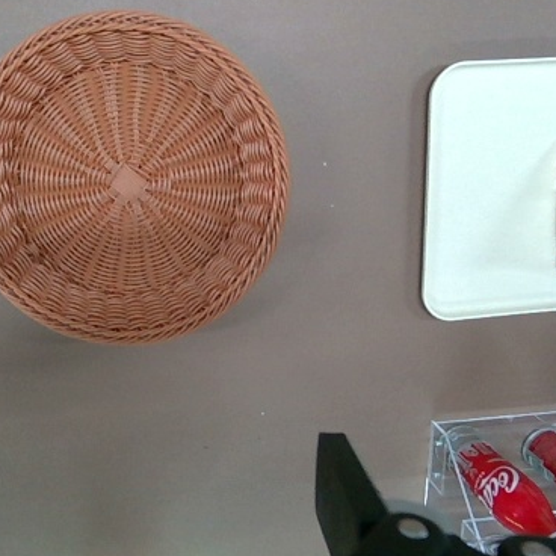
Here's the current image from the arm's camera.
Question: Is the basket located at <123, 176> left or right of the gripper, and by how much, in millimeters? Roughly is fine. Just the number. Positive means right.
Answer: -51

Question: Vertical misalignment, gripper frame, to the basket located at <123, 176>: how much and which way, in millimeters? Roughly is fine. Just the number. Positive means up.
Answer: 60

Question: What forward advance puts the fingertips level with the basket located at <123, 176>, in millimeters? Roughly is fine. Just the number.
Answer: 407

